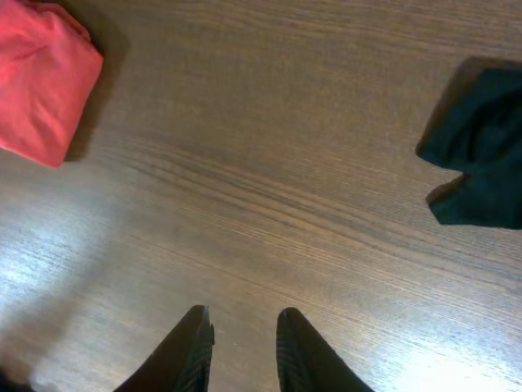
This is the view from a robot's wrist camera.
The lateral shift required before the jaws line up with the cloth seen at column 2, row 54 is 10 inches to the left.
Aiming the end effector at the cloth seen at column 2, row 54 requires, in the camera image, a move up.
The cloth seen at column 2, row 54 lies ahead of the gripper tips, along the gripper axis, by 12 inches.
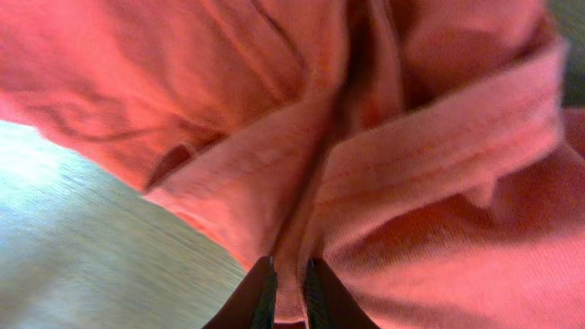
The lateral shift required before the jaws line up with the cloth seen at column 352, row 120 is 1 inch to the right.
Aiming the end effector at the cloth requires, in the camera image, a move up.
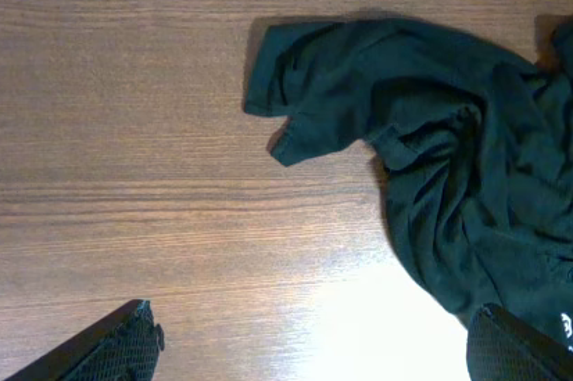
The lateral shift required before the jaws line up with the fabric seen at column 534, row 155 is 9 inches to the right.
